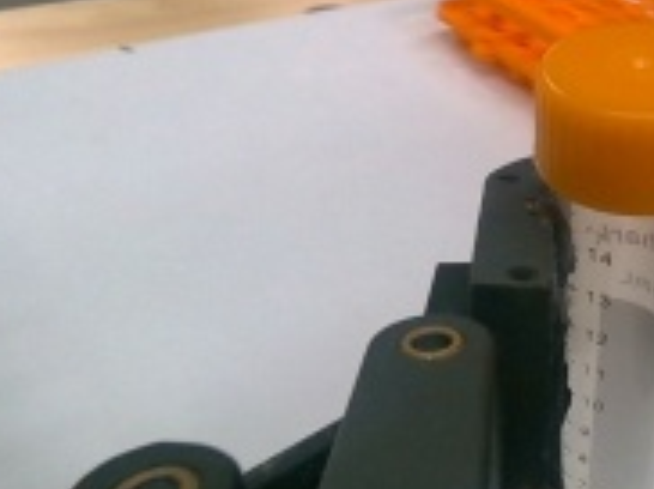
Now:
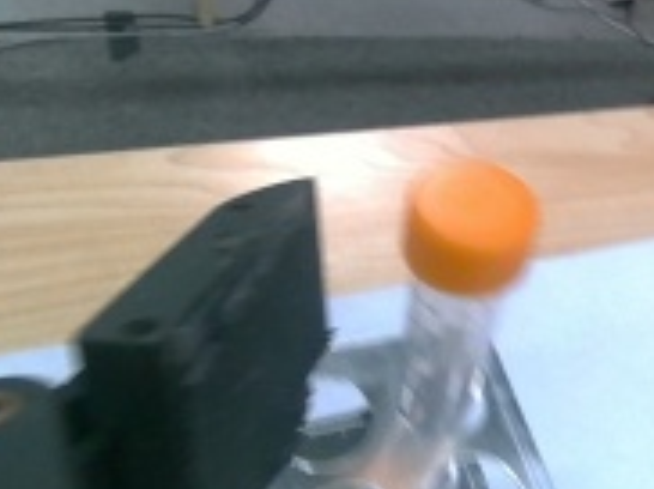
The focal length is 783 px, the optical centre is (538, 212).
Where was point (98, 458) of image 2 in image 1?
on the gripper
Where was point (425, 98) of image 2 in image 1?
hidden
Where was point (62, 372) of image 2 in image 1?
out of view
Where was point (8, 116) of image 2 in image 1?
out of view
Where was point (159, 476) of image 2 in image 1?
on the gripper
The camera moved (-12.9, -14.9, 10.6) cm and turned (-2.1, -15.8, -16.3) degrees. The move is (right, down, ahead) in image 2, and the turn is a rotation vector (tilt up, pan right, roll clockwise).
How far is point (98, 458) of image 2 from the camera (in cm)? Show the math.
Match in image 1: it moves with the camera, so can't triangulate
Depth: about 6.2 cm
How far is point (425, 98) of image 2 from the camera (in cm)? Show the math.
Match in image 1: hidden, so can't triangulate
Depth: about 147.7 cm
